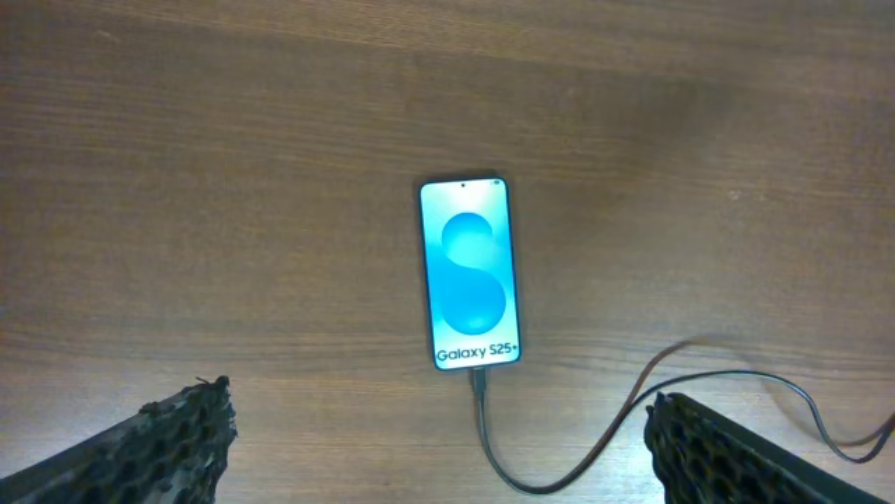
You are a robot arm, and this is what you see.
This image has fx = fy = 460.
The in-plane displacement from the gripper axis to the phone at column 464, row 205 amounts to 1 centimeter right and 6 centimeters down.
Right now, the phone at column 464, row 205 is 30 centimeters from the gripper tips.
